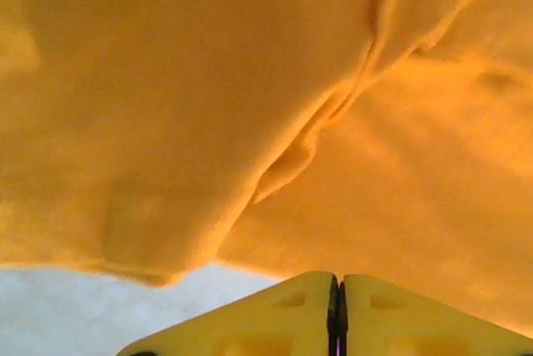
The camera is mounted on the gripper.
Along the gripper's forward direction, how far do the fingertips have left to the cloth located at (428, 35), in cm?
roughly 8.6 cm

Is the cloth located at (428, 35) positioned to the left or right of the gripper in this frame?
right

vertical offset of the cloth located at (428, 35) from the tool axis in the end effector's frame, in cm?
up by 2.0 cm

